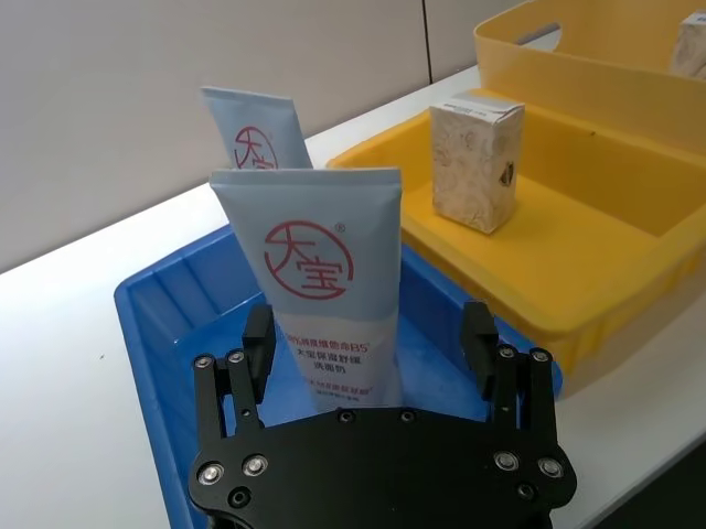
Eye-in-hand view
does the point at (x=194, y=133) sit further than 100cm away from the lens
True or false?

false

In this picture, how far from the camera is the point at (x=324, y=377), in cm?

21cm

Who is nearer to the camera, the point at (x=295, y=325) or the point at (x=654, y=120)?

the point at (x=295, y=325)

